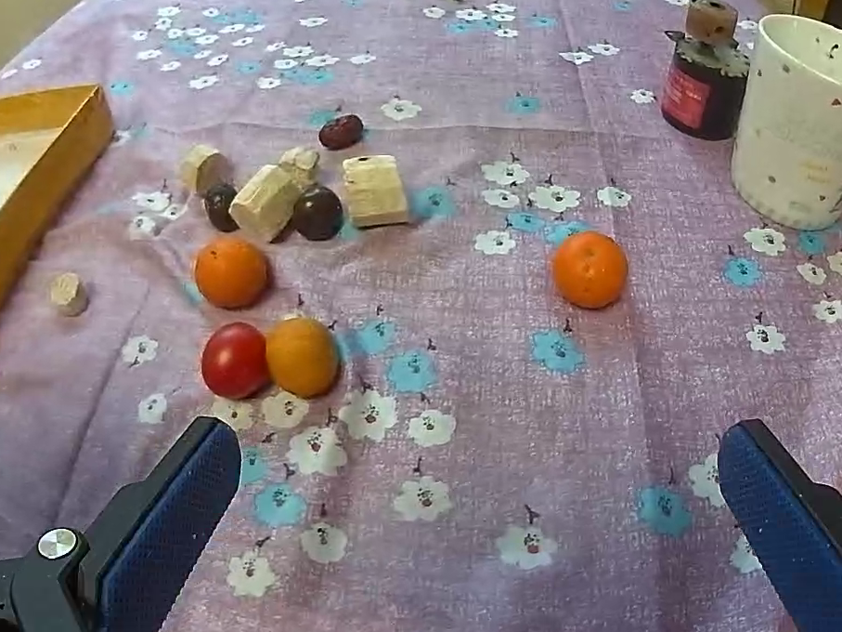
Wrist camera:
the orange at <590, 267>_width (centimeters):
3
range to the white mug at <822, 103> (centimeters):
24
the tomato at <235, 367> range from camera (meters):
0.21
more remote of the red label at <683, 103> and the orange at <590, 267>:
red label
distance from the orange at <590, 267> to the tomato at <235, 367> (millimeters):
157
